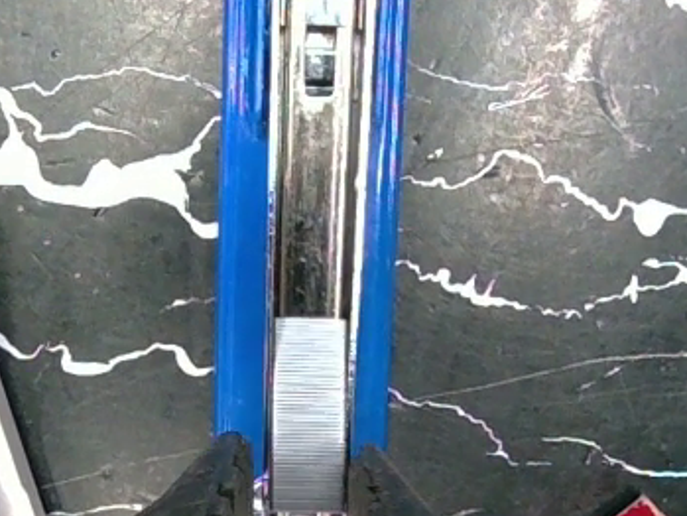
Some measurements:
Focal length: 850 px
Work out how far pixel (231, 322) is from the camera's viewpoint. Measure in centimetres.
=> The depth is 15.8 centimetres.
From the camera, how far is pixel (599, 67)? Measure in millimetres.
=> 166 millimetres.
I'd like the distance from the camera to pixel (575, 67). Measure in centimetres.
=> 16.6 centimetres, roughly.
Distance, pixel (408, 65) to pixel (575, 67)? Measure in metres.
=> My estimate is 0.032 metres.
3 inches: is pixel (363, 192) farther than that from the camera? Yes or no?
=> yes
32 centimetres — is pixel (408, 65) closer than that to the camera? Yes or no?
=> yes
